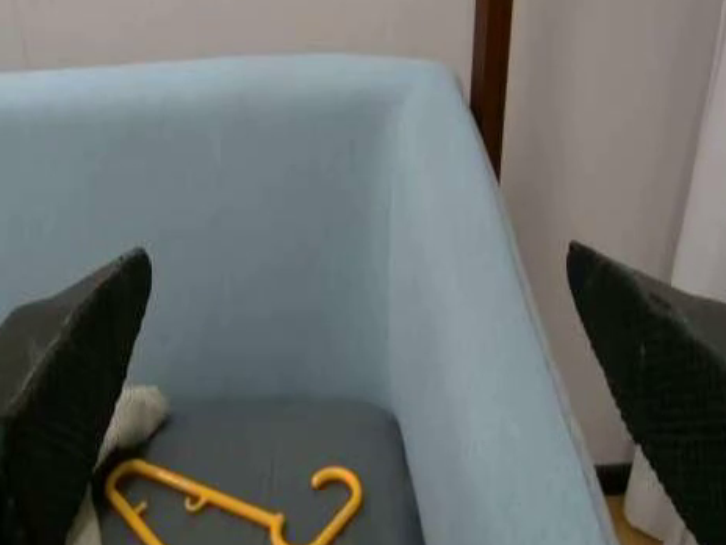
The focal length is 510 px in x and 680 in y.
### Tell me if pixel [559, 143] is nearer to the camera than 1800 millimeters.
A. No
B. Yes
B. Yes

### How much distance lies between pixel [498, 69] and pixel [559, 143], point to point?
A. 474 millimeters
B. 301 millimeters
B. 301 millimeters

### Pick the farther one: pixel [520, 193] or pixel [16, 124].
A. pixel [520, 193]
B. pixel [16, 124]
A. pixel [520, 193]

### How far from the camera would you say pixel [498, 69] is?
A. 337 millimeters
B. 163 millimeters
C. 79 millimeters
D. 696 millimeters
D. 696 millimeters

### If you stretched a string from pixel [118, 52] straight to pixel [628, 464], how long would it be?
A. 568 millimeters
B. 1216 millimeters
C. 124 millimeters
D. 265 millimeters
B. 1216 millimeters

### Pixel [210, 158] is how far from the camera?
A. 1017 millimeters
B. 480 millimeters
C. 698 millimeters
C. 698 millimeters

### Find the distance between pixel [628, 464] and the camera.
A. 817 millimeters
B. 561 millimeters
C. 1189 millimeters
C. 1189 millimeters

